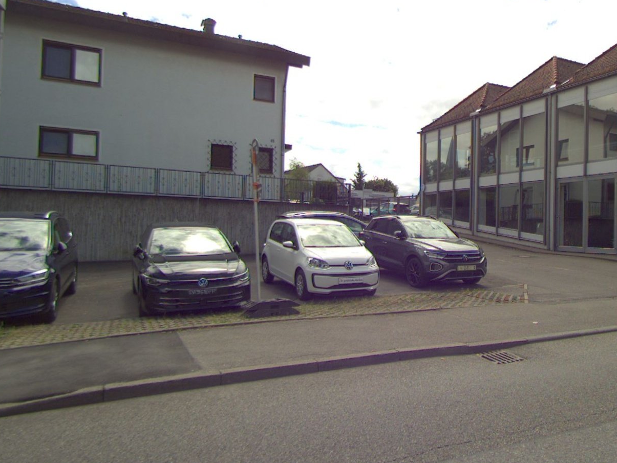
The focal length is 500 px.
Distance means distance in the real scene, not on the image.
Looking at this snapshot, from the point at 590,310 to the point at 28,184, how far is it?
1593cm

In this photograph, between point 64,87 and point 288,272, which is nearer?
point 288,272

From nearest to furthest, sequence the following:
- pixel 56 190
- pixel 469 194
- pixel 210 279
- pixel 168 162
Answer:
pixel 210 279 → pixel 56 190 → pixel 168 162 → pixel 469 194

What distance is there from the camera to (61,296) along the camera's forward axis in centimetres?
994

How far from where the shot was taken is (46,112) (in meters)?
18.6

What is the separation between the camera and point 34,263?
8.49 m

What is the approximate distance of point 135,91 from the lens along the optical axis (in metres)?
19.5

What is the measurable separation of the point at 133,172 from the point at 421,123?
16238 mm

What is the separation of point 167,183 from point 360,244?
1173 centimetres

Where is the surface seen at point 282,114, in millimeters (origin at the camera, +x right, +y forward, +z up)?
(-1019, 21185, 4654)

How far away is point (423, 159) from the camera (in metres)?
28.7

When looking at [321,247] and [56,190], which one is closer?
[321,247]

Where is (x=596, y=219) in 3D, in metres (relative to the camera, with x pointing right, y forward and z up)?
(16.14, 26.26, 0.60)

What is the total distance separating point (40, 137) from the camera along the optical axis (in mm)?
18770

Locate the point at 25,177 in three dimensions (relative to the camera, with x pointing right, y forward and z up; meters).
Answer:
(-9.31, 18.44, 1.75)

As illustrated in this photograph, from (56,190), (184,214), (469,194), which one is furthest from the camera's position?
(469,194)

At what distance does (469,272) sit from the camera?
1177 cm

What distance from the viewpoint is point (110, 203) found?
1753 centimetres

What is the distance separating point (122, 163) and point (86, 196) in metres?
2.51

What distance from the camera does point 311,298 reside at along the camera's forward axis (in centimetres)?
883

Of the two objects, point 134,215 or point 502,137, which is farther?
point 502,137

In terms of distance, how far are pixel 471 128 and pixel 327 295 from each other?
18.1 meters

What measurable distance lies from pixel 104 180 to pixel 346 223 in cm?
1155
